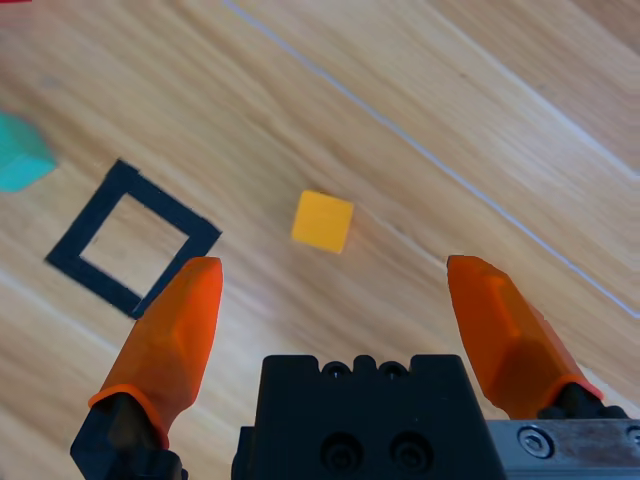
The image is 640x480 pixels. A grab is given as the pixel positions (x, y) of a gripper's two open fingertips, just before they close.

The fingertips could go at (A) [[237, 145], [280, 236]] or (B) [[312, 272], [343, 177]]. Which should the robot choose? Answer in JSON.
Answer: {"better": "B", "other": "finger_hits_object"}

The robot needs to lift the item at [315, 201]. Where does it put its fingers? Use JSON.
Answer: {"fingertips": [[283, 212], [356, 232]]}

